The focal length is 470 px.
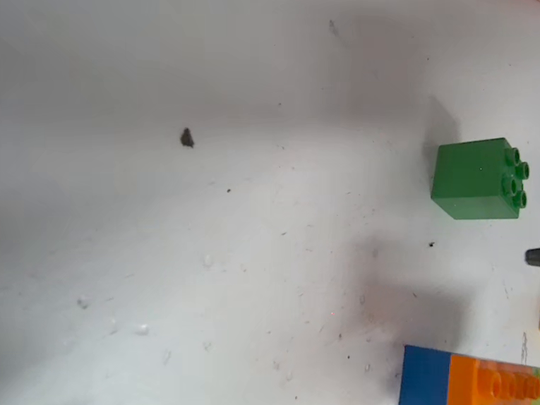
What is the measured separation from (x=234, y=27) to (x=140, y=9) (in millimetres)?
33

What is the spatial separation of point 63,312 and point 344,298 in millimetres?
111

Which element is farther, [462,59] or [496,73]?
[496,73]

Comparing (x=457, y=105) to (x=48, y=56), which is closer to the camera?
(x=48, y=56)

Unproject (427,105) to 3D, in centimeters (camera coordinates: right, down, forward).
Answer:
(8.9, -5.1, 25.5)

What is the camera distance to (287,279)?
0.586 ft

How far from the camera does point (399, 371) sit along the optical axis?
0.228 metres

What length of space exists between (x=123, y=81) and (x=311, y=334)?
0.357 feet

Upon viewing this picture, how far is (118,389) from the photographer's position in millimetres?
136

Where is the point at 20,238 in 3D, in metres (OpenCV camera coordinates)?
(-0.057, 0.008, 0.122)

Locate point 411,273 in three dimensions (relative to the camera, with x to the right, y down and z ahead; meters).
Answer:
(0.075, 0.034, 0.238)

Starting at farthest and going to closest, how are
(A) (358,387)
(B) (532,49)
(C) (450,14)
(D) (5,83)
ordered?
(B) (532,49)
(C) (450,14)
(A) (358,387)
(D) (5,83)

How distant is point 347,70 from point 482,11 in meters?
0.169

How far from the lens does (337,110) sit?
20.2 centimetres

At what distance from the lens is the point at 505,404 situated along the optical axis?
0.560ft

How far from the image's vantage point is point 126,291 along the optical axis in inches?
5.44

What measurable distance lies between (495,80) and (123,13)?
277 millimetres

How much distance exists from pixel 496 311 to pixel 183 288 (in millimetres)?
249

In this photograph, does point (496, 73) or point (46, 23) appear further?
point (496, 73)

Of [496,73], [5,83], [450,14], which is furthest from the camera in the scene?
[496,73]

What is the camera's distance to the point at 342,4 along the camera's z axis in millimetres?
206

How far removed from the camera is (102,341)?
0.134 m

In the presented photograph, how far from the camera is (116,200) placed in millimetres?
137
